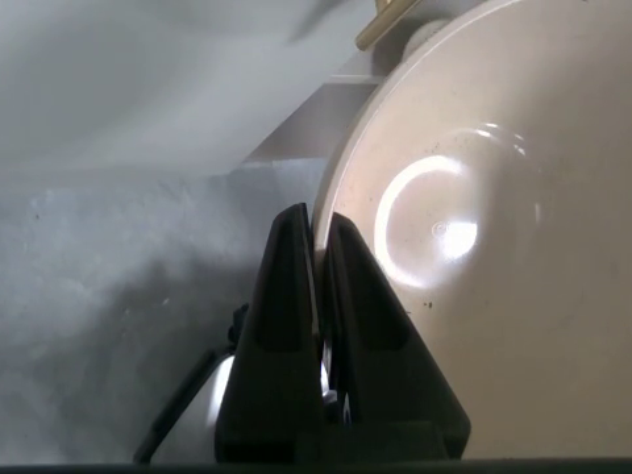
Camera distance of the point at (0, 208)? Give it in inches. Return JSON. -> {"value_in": 23.4}
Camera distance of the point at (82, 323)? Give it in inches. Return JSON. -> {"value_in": 25.1}
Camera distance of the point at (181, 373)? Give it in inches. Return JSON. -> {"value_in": 27.7}
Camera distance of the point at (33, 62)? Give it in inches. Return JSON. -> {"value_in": 8.7}
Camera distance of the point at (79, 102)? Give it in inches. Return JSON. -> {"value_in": 11.1}
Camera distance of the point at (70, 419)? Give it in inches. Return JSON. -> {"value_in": 24.6}
